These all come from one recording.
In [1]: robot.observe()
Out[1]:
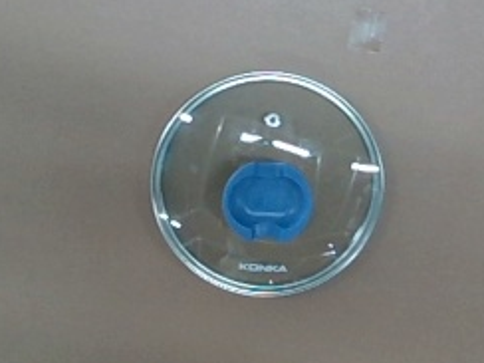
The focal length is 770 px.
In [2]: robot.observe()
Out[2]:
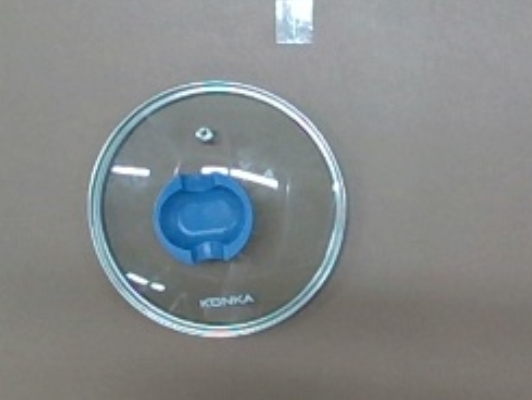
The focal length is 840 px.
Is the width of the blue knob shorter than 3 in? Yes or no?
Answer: yes
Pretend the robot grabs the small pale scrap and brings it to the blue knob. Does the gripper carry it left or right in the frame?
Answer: left
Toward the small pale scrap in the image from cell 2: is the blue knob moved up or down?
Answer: up
